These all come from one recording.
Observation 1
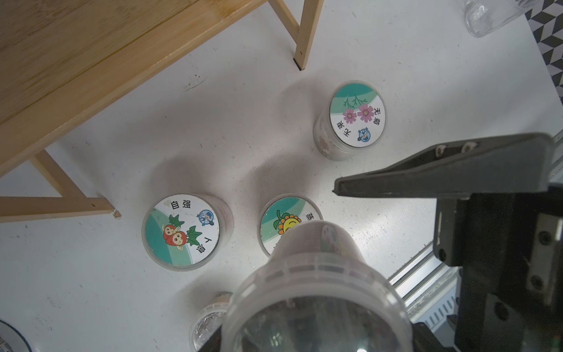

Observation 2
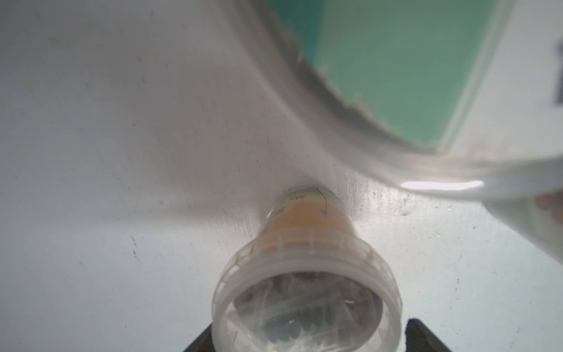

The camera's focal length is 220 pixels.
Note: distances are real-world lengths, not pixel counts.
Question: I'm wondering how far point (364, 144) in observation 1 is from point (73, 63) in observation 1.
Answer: 11 inches.

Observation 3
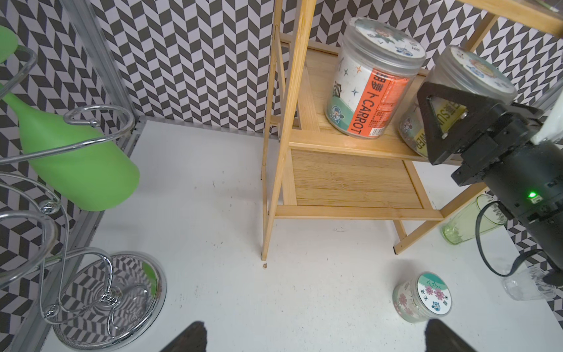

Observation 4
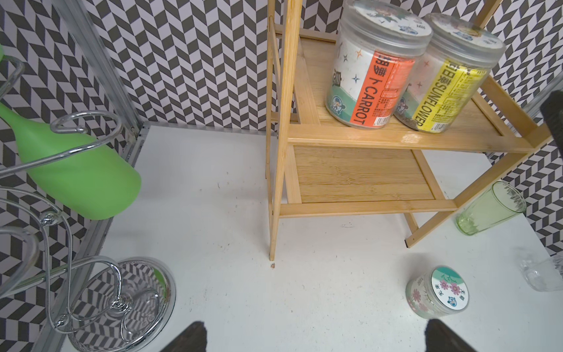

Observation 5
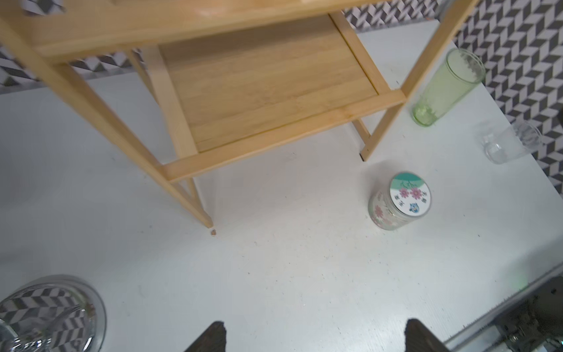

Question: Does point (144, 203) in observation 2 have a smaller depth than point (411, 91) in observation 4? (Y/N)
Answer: Y.

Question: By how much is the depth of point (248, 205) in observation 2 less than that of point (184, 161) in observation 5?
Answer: 5 inches.

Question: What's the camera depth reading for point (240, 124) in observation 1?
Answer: 14 inches.

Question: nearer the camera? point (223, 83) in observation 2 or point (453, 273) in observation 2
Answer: Point (223, 83) in observation 2.

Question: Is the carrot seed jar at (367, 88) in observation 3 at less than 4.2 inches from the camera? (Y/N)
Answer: N.

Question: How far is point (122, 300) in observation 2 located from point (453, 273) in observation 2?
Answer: 9 inches.

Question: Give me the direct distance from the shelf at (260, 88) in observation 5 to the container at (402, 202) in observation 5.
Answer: 11 inches.

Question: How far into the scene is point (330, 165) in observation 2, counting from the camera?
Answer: 5 inches.

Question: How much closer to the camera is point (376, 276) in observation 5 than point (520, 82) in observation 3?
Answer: 9 inches.

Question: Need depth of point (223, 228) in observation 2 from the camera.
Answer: 5 inches.

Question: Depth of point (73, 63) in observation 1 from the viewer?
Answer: 7 inches.

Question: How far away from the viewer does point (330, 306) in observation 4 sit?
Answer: 16 inches.

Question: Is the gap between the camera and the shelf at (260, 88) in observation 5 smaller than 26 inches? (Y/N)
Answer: Y.

